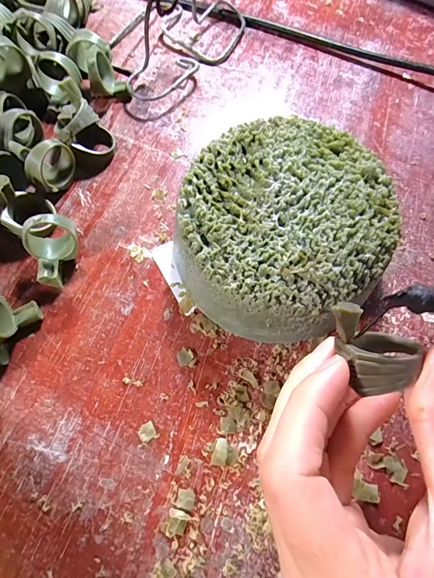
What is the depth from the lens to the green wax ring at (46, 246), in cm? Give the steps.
Opposite edges: (49, 213), (49, 286)
True size across the line of sight ≈ 3.7 cm
Apparent size = 286 - 213 = 73 px
Focal length ≈ 350 px
Distance = focal length · true size / apparent size = 350 · 3.7 / 73 = 17.7 cm
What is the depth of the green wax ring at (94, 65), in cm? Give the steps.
Opposite edges: (76, 30), (123, 101)
True size across the line of sight ≈ 5.5 cm
Apparent size = √((123 - 76)² + (101 - 30)²) = 85 px
Distance = focal length · true size / apparent size = 350 · 5.5 / 85 = 22.6 cm
